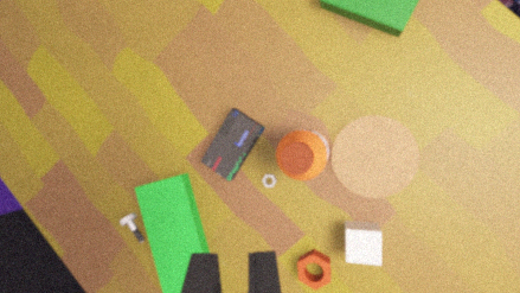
What is the distance that the fingertips are from the nut at (310, 276)? Give it in cm.
Looks like 30.9 cm.
What is the distance that the fingertips are from the nut at (265, 183)? Give it in cm.
Looks like 28.6 cm.
What is the distance that the fingertips are from the coaster at (376, 157)? Give it in cm.
Looks like 29.8 cm.
What is the distance that the fingertips are from the box at (172, 230)? Give it in cm.
Looks like 33.3 cm.
